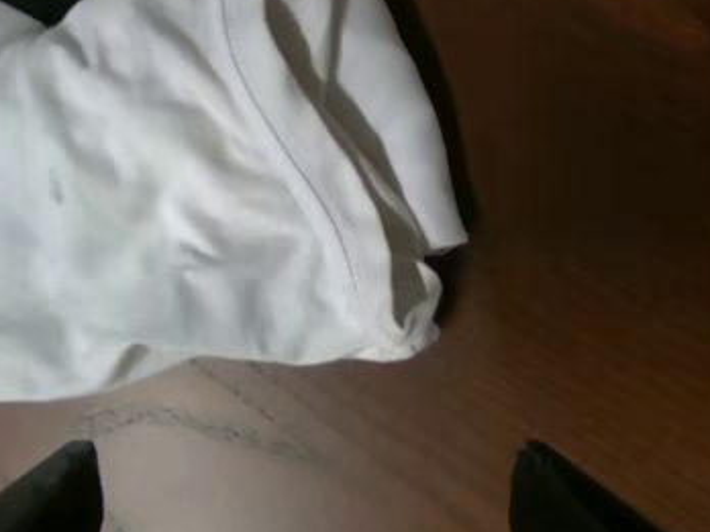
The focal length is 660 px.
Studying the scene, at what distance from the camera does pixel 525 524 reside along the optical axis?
0.093 metres

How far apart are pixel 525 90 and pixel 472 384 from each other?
102mm

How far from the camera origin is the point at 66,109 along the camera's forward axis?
0.200 metres

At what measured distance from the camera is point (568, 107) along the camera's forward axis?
22.8cm

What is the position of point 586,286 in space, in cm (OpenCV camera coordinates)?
(7.7, 0.7, 22.8)

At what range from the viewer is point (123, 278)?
20.6cm

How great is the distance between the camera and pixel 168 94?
20.0 cm

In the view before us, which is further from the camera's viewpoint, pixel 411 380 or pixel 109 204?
pixel 411 380

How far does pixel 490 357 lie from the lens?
231 mm

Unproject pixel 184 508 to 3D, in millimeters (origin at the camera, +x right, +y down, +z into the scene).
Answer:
(-62, 88, 238)

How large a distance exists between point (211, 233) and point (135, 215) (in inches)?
0.98

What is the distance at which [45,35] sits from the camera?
0.205m

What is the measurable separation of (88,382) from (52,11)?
123 mm

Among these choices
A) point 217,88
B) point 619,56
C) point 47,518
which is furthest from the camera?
point 619,56

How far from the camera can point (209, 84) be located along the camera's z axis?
19.9 centimetres

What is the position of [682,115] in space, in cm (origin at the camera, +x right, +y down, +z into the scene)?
(10.8, -5.0, 22.6)

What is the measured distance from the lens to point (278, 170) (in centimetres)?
19.8

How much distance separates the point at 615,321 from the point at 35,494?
198 millimetres

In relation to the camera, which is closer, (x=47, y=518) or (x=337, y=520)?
(x=47, y=518)

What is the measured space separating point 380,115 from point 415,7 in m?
0.051

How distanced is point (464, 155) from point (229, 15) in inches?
3.58

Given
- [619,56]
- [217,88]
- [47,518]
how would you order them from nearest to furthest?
[47,518]
[217,88]
[619,56]
